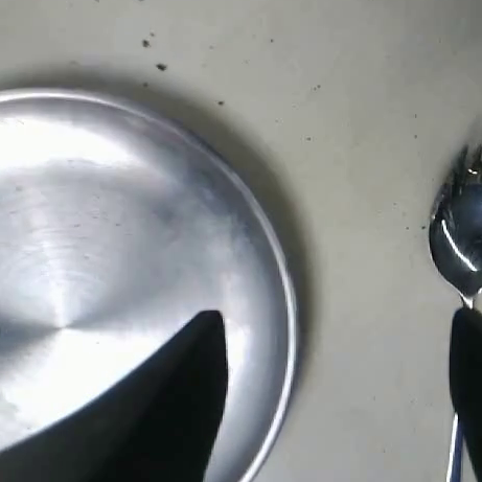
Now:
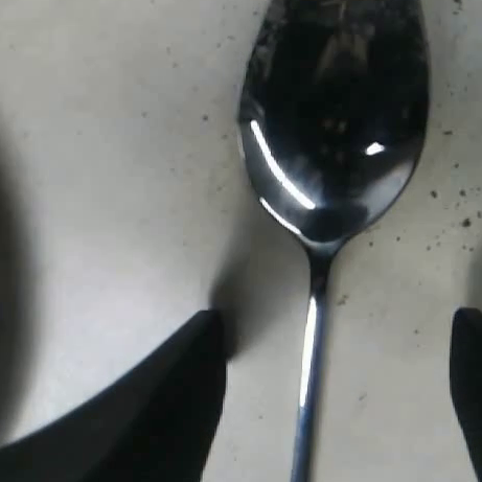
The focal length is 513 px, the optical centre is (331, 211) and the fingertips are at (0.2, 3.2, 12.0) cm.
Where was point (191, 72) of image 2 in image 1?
[403, 206]
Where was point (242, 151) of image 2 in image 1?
[427, 242]
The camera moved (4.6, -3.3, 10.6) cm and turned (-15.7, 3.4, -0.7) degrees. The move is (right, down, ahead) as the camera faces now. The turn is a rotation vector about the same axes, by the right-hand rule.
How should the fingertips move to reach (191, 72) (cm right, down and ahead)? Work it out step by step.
Match in image 1: (403, 206)
Lens distortion: small
Without the rotation = (403, 206) rotated by (15.7, -3.4, 0.7) degrees = (375, 63)
Shift in x = 375 - 191 = 184 px
Pixels from centre = 375 - 331 = 44 px
Depth = (focal length * move right - pixels from centre * move ahead) / shift = (513 * 4.6 - 44 * 10.6) / 184 = (2359.8 - 466.4) / 184 = 1893.4 / 184 = 10.3 cm
Right of the camera = (x - centre x) * depth / focal length = (191 - 331) * 10.3 / 513 = -2.8 cm
Down from the camera = (y - centre y) * depth / focal length = (72 - 211) * 10.3 / 513 = -2.8 cm
Offset = (right, down, depth) - fingertips = (-2.8, -2.8, 10.3) - (0.2, 3.2, 12.0) = (-3.0, -6.0, -1.7) cm
Between the fingers? no
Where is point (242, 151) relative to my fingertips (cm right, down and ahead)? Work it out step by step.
Match in image 1: (427, 242)
Lens distortion: small
Without the rotation = (427, 242) rotated by (15.7, -3.4, 0.7) degrees = (398, 101)
Shift in x = 398 - 242 = 156 px
Pixels from centre = 398 - 331 = 67 px
Depth = (focal length * move right - pixels from centre * move ahead) / shift = (513 * 4.6 - 67 * 10.6) / 156 = (2359.8 - 710.2) / 156 = 1649.6 / 156 = 10.6 cm
Right of the camera = (x - centre x) * depth / focal length = (242 - 331) * 10.6 / 513 = -1.8 cm
Down from the camera = (y - centre y) * depth / focal length = (151 - 211) * 10.6 / 513 = -1.2 cm
Offset = (right, down, depth) - fingertips = (-1.8, -1.2, 10.6) - (0.2, 3.2, 12.0) = (-2.0, -4.4, -1.4) cm
Between the fingers? no
